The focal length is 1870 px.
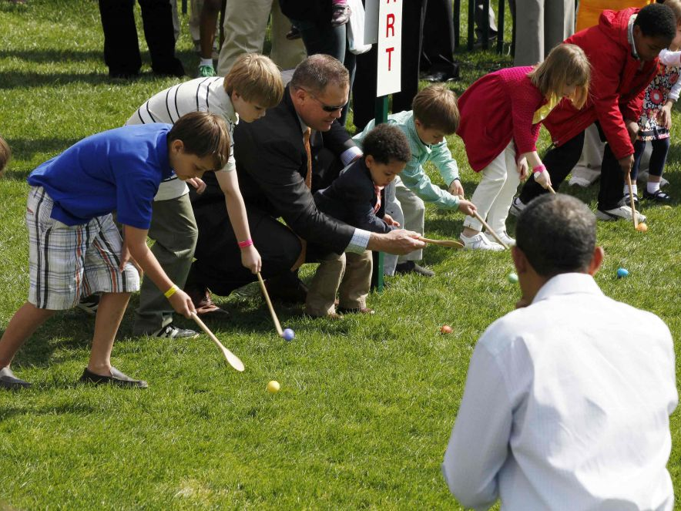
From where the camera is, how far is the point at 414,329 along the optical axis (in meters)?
10.2

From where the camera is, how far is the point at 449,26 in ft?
64.9

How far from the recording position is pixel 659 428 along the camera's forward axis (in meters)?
4.10

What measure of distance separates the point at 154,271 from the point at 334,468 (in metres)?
1.13

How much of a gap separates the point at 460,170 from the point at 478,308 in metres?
5.19

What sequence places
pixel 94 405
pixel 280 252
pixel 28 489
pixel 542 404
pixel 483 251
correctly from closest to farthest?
1. pixel 542 404
2. pixel 28 489
3. pixel 94 405
4. pixel 280 252
5. pixel 483 251

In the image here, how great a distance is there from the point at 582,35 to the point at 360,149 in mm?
3044

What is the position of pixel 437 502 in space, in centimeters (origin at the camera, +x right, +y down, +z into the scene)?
(37, 94, 709)

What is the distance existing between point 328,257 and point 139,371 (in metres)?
1.57

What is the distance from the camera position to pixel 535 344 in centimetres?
392

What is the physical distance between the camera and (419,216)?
12.0 metres

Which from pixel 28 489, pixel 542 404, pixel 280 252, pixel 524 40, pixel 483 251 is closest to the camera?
pixel 542 404

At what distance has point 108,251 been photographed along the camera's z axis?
28.0 ft

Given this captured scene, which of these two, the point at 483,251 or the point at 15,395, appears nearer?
the point at 15,395

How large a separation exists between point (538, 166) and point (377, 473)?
16.8ft

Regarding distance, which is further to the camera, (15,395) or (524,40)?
(524,40)

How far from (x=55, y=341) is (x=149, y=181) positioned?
2.22 metres

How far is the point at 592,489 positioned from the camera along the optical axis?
3.86 meters

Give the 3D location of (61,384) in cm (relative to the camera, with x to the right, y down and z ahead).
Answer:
(-130, 60, 872)

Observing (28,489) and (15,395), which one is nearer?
(28,489)

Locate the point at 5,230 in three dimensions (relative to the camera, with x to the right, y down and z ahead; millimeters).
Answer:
(-2236, -165, 12535)

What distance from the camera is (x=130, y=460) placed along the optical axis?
7.44 meters

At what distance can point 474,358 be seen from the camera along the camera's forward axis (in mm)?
4072
